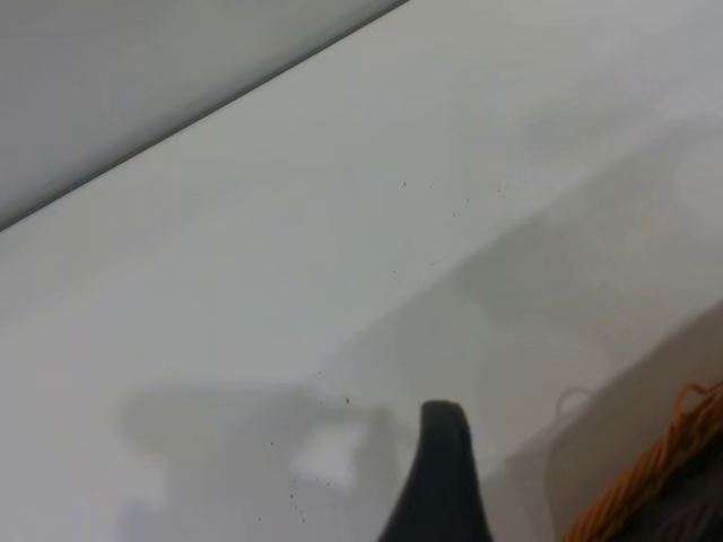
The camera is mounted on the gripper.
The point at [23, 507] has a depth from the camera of 35.0 cm.
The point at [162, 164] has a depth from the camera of 41.0 cm.
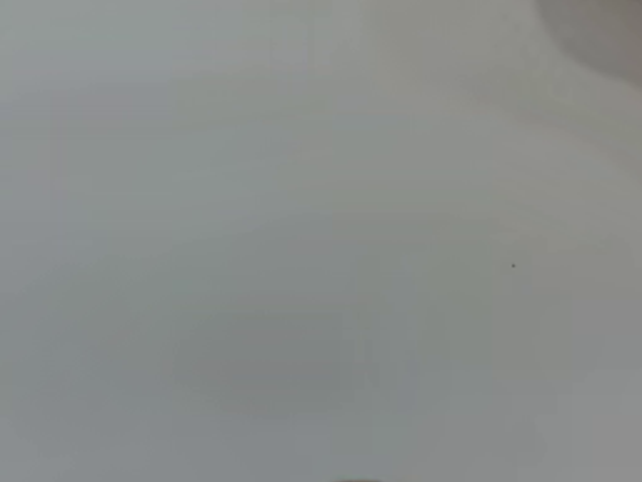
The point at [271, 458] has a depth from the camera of 49.8 cm.
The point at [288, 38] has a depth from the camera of 57.0 cm.
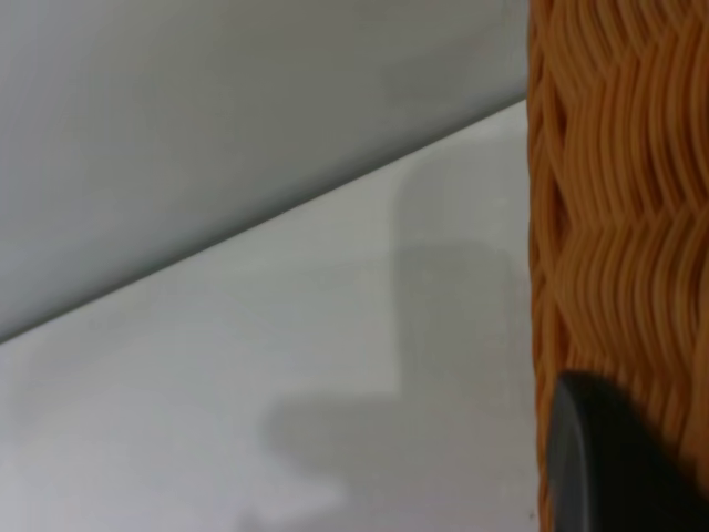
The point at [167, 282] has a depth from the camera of 36.7 cm.
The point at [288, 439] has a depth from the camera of 32.9 cm.
